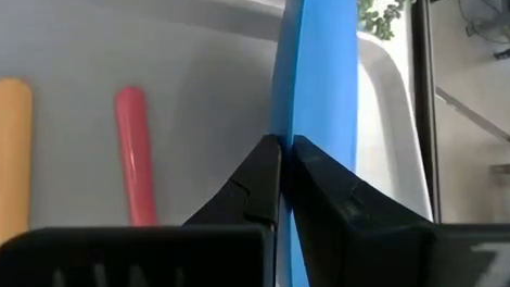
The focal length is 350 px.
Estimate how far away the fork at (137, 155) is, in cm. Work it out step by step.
Actual size ≈ 1.6 cm
Opposite edges: (122, 157), (150, 155)
Size in pixels = √((150 - 122)² + (157 - 155)²) = 28 px
Distance from the camera = focal length × actual size / size in pixels = 350 × 1.6 / 28 = 20.0 cm
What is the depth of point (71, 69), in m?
0.207
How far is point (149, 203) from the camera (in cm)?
21.3
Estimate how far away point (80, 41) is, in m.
0.214
